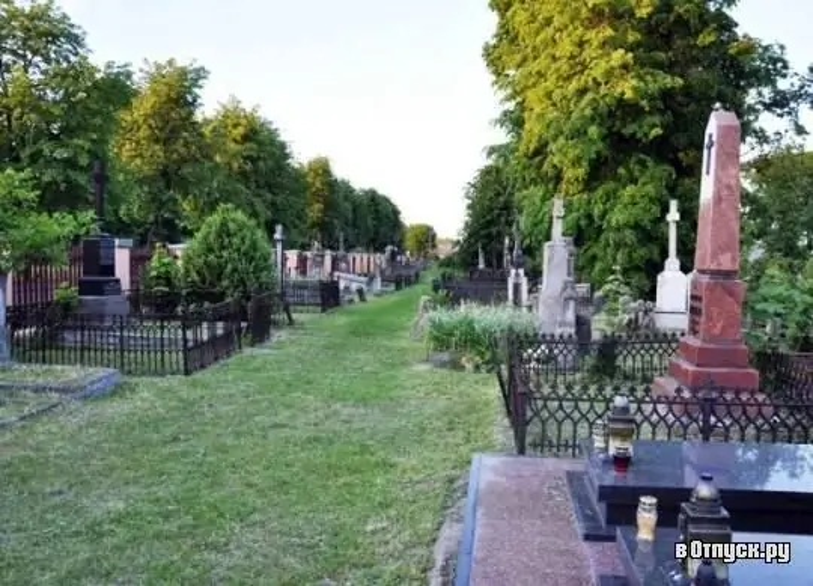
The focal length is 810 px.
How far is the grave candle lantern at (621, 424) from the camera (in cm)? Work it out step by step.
Edge pixels: (621, 395), (621, 460)
True size ≈ 39.4 cm
Size in the image = 460 − 395 = 65 px
Distance from the camera = focal length × true size / size in the image = 810 × 39.4 / 65 = 491.0 cm
